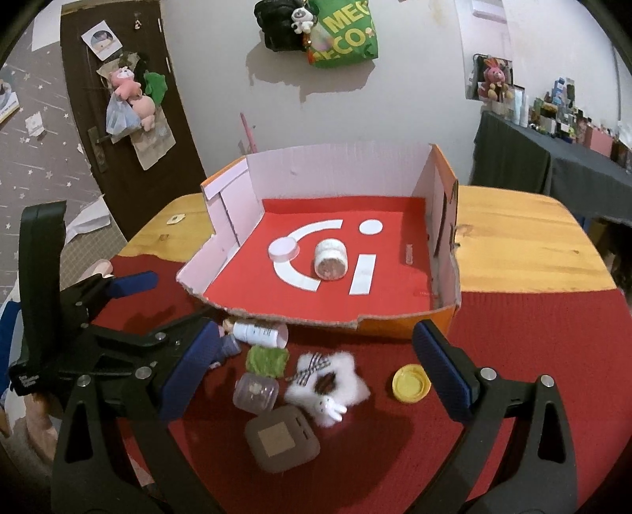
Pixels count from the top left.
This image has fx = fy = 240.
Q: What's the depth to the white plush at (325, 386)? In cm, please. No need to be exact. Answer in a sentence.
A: Seen from the camera, the white plush at (325, 386) lies at a depth of 17 cm.
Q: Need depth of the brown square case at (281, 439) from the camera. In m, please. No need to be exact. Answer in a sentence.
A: Relative to the camera, the brown square case at (281, 439) sits at a depth of 0.13 m.
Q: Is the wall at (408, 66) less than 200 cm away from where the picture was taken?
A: Yes.
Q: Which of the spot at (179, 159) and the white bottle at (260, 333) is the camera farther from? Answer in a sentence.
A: When the spot at (179, 159) and the white bottle at (260, 333) are compared by camera distance, the farther is the spot at (179, 159).
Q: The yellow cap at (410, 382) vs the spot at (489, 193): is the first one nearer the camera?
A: Yes.
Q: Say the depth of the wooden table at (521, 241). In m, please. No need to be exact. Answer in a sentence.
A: Seen from the camera, the wooden table at (521, 241) lies at a depth of 0.26 m.
